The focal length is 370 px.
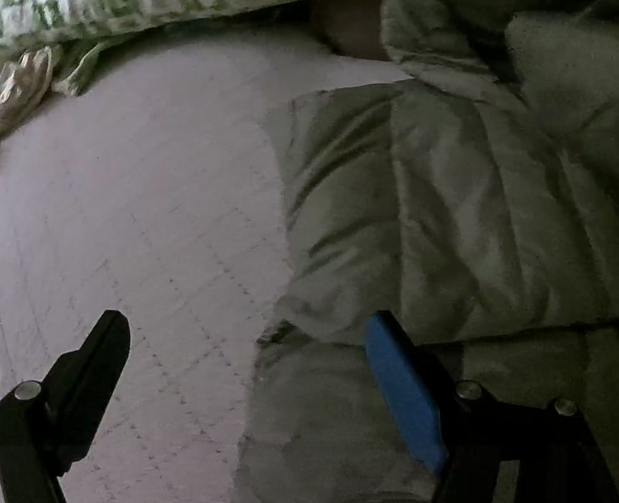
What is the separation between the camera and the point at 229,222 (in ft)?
0.811

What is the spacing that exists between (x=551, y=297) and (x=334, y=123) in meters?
0.163

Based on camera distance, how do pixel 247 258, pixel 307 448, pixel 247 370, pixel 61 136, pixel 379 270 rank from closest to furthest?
pixel 307 448
pixel 379 270
pixel 247 370
pixel 247 258
pixel 61 136

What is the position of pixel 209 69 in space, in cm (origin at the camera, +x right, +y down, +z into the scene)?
(-9.9, -18.7, 34.1)

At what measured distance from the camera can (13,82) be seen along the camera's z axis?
289mm

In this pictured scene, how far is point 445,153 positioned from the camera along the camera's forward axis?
0.693ft

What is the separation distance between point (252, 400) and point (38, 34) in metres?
0.439

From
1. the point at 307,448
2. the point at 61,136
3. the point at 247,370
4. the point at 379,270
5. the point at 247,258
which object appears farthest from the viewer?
the point at 61,136

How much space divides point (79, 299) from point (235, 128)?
186 mm

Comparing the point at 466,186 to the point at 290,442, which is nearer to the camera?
the point at 290,442

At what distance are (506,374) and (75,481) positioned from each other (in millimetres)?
235

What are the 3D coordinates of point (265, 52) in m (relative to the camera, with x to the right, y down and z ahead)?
(-0.041, -0.216, 0.362)

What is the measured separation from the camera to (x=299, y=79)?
344mm

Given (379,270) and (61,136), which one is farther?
(61,136)

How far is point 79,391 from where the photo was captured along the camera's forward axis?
0.069 meters

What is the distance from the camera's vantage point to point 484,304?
0.548 ft

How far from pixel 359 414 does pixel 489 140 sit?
183mm

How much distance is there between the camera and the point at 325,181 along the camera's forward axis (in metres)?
0.198

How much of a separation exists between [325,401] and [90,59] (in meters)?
0.420

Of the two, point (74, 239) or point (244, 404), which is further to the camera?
point (74, 239)

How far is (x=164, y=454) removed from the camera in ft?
0.536

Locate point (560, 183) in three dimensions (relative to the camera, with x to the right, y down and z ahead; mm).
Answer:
(171, -39, 206)

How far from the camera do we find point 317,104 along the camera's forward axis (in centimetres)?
22.8
